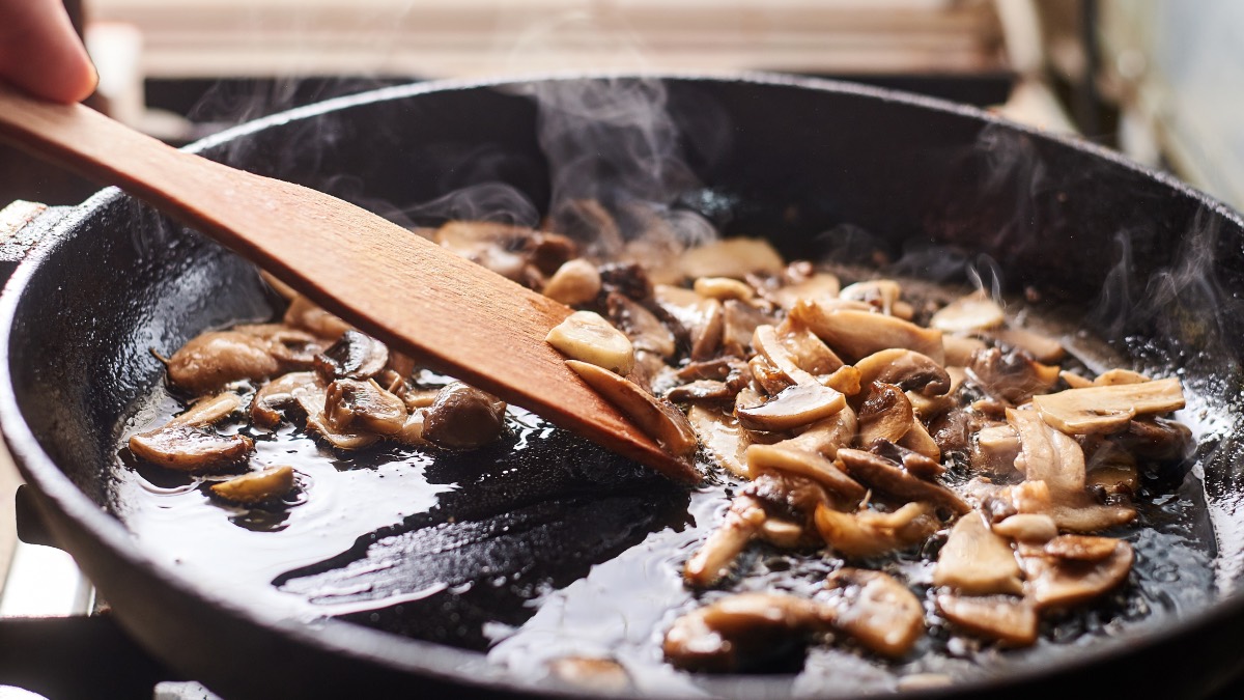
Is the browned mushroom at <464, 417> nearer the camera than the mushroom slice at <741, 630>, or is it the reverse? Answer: mushroom slice
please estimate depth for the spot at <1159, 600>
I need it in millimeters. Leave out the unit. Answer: 324
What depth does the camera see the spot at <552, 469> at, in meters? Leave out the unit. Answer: 0.36
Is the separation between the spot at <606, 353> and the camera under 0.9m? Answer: Yep.
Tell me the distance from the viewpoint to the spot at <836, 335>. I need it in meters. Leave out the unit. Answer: 0.40
